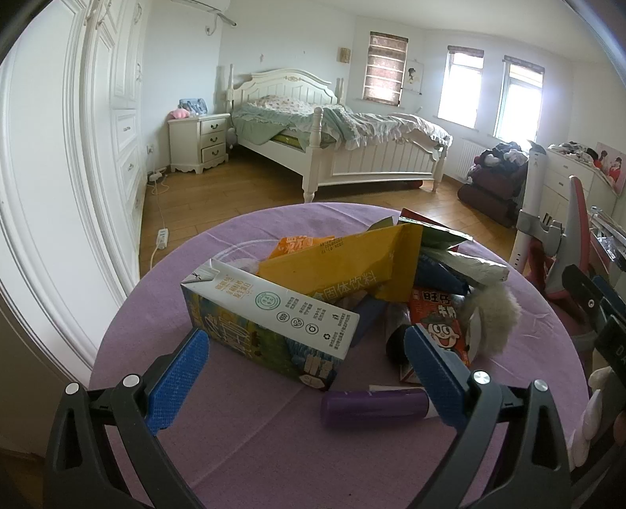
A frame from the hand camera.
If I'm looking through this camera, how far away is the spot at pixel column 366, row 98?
About 146 inches from the camera.

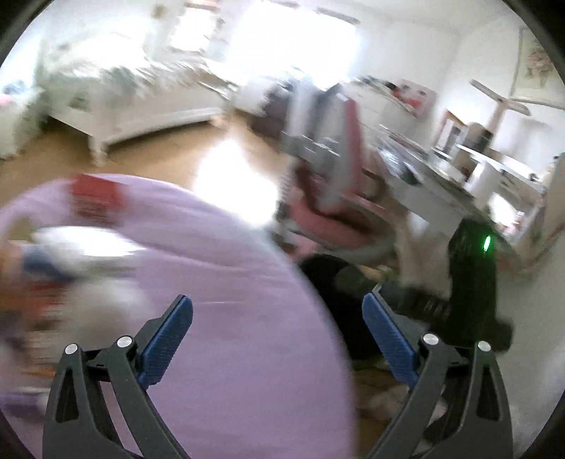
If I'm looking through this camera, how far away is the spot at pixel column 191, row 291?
About 8 inches from the camera.

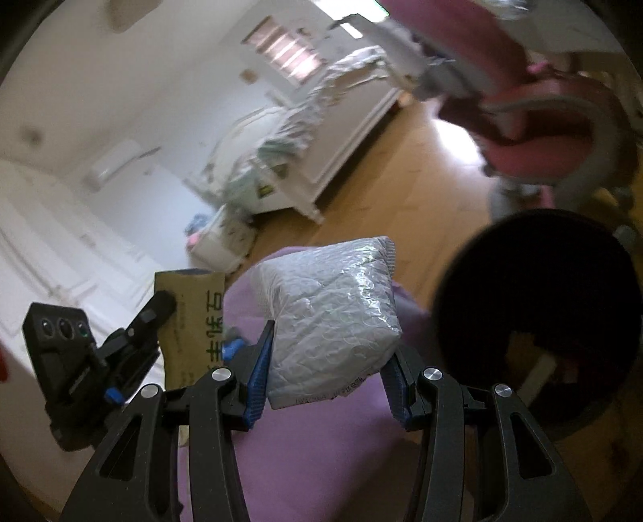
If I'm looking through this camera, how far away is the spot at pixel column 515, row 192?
About 25 inches from the camera.

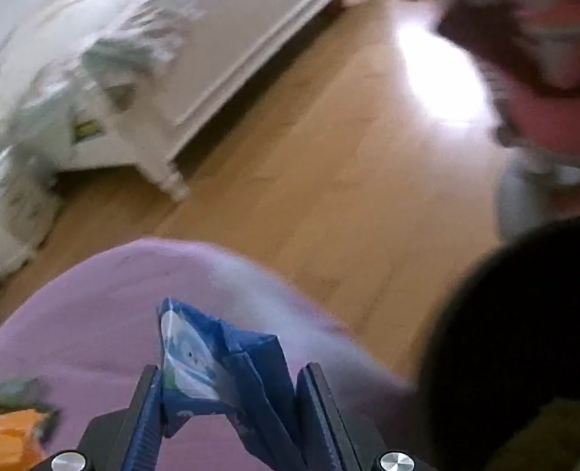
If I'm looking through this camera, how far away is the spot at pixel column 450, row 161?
About 47 inches from the camera.

